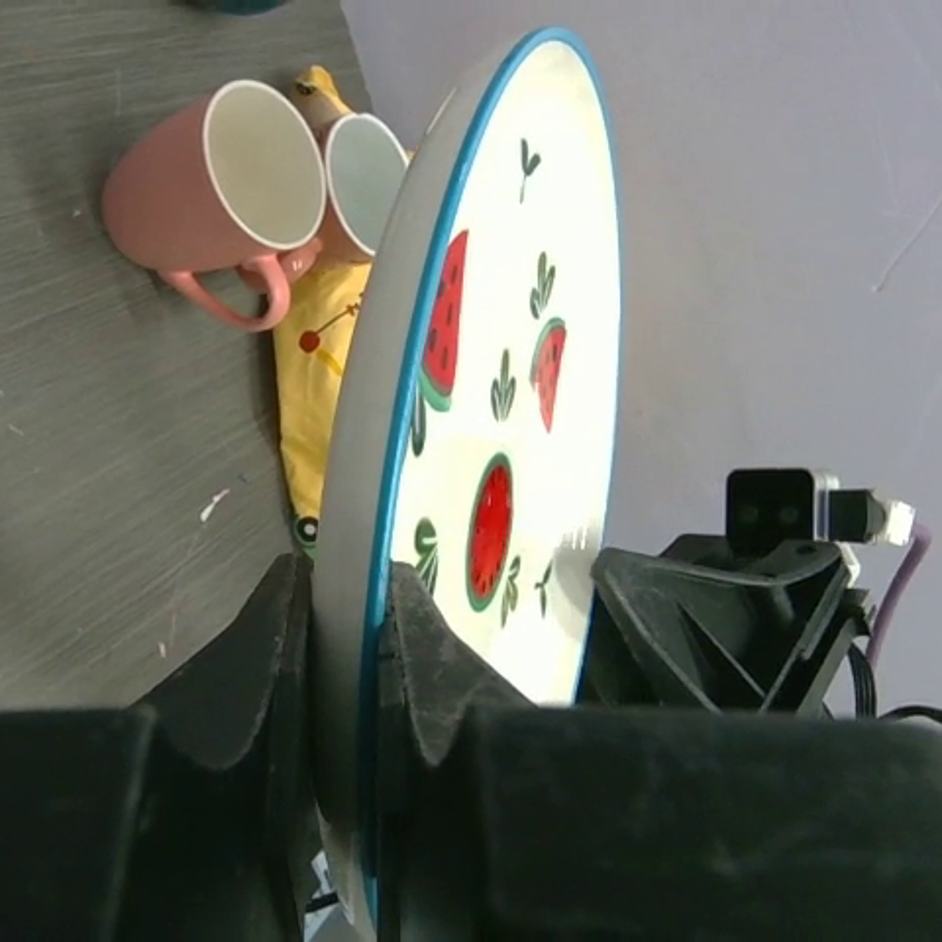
Would the mug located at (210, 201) be cut away before the middle if you cropped the photo bit by bit from its left side?
yes

Turn this picture through a half turn: is the mug then on the right or left of it?
right

